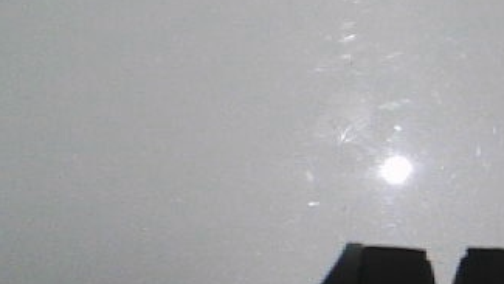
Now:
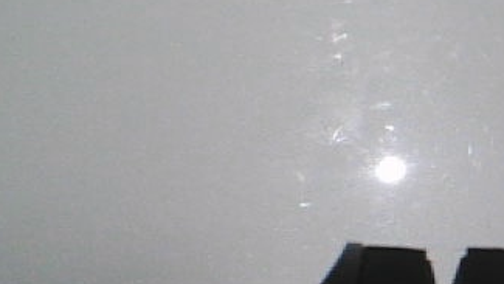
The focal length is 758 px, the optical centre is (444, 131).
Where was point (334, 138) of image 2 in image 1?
[343, 138]
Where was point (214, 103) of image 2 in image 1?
[223, 101]
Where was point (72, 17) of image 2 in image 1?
[82, 15]
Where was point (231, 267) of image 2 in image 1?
[239, 266]
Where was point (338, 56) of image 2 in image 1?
[348, 56]
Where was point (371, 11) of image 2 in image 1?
[380, 11]
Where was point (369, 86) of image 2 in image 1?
[378, 86]
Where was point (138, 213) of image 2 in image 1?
[147, 211]
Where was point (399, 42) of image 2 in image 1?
[408, 43]
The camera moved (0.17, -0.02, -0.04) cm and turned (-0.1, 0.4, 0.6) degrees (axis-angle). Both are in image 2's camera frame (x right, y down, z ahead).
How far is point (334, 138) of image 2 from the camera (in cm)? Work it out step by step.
In image 1: (343, 138)
Lens distortion: small
With the camera's turn undone = (343, 138) rotated by (0.1, -0.4, -0.6) degrees = (338, 138)
Disparity in x = 338 - 334 = 4 px, too small to triangulate
Depth by eye ≈ 41.5 cm
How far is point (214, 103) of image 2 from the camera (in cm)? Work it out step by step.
In image 1: (223, 101)
Lens distortion: small
With the camera's turn undone = (223, 101) rotated by (0.1, -0.4, -0.6) degrees = (217, 102)
Disparity in x = 217 - 214 = 3 px, too small to triangulate
Depth by eye ≈ 42.4 cm
